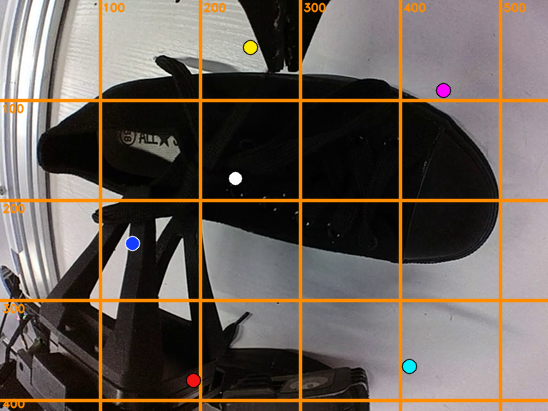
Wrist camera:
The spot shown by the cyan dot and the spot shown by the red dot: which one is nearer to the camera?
Of the spot shown by the cyan dot and the spot shown by the red dot, the one in front from the camera's view is the spot shown by the red dot.
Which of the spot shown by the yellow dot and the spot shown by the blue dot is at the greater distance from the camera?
Of the spot shown by the yellow dot and the spot shown by the blue dot, the camera is farther from the spot shown by the yellow dot.
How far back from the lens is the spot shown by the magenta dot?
The camera's distance to the spot shown by the magenta dot comes out to 13.7 centimetres.
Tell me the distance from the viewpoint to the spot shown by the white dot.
The spot shown by the white dot lies at roughly 12.6 centimetres from the camera.
